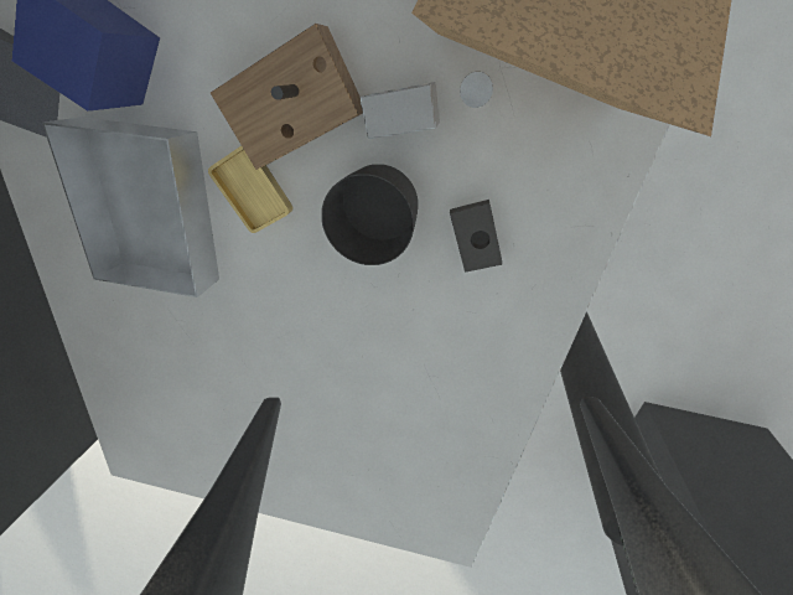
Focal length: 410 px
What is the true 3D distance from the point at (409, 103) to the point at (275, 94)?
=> 97 millimetres
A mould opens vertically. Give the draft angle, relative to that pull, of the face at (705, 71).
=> 42°
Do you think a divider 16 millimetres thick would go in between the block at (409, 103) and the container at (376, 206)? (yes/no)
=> yes
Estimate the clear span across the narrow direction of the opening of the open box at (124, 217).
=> 116 millimetres
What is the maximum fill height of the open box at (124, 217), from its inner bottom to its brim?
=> 40 millimetres
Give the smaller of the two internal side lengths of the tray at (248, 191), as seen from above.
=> 45 millimetres
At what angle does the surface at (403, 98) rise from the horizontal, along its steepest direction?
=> 0°
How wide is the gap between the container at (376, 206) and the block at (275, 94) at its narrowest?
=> 37 millimetres
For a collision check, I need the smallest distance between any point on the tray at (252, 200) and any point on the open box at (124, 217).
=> 12 millimetres
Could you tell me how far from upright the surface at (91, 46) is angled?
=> 90°
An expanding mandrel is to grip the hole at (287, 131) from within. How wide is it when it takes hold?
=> 11 millimetres
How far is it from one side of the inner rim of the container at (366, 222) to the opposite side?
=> 77 millimetres
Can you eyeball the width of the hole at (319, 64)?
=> 11 millimetres
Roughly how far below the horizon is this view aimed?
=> 59°
